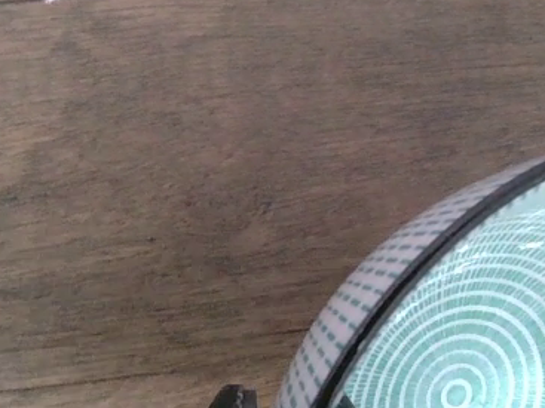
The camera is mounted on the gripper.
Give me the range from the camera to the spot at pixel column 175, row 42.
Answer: 13.3 cm.
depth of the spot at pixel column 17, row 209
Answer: 12.2 cm.
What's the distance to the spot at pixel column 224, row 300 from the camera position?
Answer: 12.8 cm.
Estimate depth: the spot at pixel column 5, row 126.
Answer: 12.3 cm.
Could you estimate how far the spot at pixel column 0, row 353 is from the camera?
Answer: 11.8 cm.
